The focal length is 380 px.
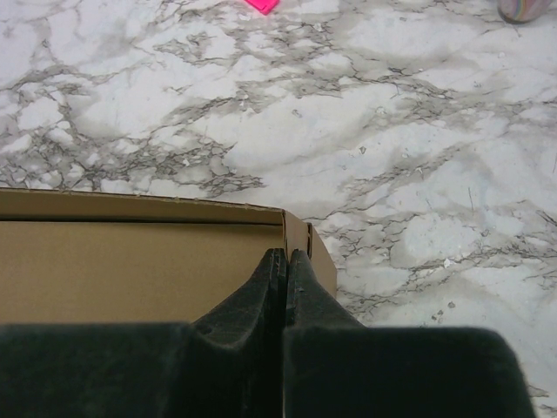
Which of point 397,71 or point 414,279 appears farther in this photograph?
point 397,71

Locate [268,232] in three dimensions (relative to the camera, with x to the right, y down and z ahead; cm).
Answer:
(-0.5, 1.2, 18.6)

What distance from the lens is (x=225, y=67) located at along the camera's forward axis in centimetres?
42.3

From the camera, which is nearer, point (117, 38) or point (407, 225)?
point (407, 225)

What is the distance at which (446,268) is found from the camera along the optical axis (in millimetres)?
332

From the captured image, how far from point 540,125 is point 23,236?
0.419 meters

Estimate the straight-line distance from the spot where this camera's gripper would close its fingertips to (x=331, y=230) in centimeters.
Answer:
21.7

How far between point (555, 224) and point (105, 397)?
0.390 m

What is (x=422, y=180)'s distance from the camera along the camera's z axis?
352 mm

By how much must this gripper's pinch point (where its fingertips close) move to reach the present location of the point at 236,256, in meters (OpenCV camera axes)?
(-0.025, 0.004, 0.039)

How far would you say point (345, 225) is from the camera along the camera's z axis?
0.359m

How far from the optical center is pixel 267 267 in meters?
0.121

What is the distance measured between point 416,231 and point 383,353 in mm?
335

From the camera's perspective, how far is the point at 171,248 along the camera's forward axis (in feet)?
0.649

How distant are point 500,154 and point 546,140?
44 mm

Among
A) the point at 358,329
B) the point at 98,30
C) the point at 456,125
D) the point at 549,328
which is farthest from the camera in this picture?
the point at 98,30

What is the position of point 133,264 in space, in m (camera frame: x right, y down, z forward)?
(-0.075, 0.029, 0.201)

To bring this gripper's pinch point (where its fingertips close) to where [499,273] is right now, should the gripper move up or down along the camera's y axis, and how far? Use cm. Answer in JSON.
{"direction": "down", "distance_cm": 3.7}

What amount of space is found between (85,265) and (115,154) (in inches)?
9.88

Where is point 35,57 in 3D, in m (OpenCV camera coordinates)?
(-0.299, -0.187, 0.482)

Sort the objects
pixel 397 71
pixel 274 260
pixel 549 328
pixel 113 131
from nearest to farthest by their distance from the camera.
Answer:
pixel 274 260 < pixel 549 328 < pixel 397 71 < pixel 113 131

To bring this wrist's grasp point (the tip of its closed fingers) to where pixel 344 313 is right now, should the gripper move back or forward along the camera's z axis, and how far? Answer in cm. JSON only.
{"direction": "back", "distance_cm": 6.5}

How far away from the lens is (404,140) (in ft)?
1.194

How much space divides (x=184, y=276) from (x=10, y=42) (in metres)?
0.486

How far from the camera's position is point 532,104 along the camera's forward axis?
34.5 cm

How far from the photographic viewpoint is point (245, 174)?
391mm

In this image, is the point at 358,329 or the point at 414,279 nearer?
the point at 358,329
